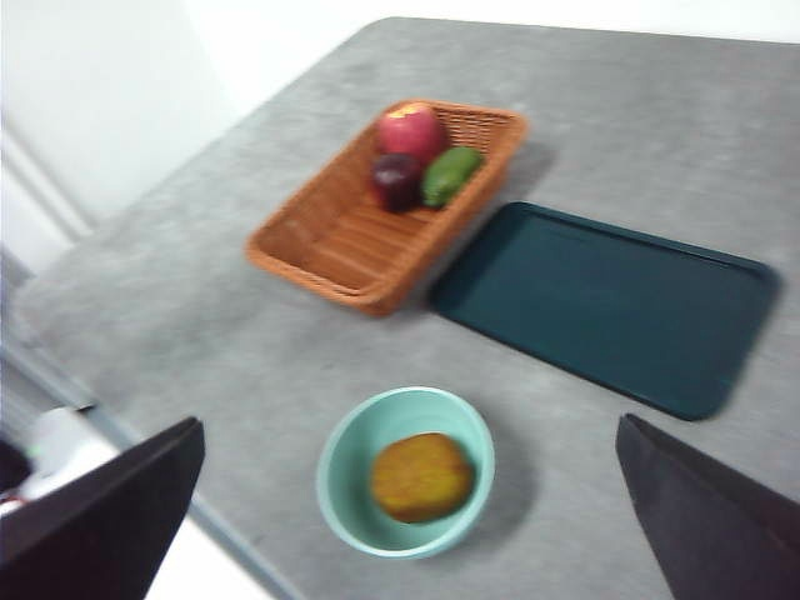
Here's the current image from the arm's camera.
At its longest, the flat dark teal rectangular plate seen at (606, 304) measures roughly 26.3 centimetres.
